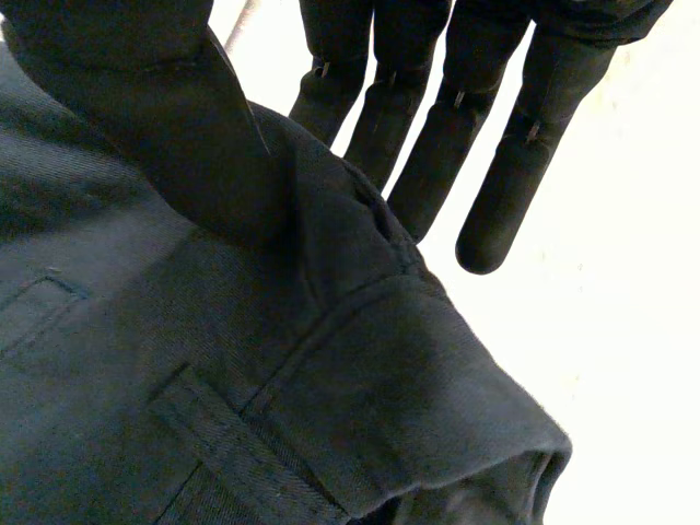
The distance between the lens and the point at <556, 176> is 19.0 in.
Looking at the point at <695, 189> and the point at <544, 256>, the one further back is the point at <544, 256>.
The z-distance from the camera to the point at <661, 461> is 16.5 in.
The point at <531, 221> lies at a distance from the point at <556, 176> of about 2.2 in.
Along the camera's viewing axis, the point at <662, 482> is 16.4 in out.
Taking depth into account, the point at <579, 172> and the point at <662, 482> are 12.7 in apart.
